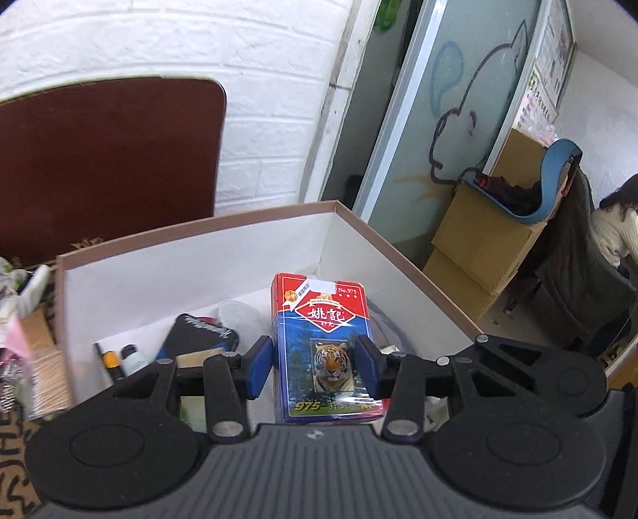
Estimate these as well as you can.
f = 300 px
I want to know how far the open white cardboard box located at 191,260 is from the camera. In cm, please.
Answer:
26.6 centimeters
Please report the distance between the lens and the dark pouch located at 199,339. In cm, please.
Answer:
24.7 centimeters
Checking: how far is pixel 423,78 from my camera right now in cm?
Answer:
52.9 centimeters
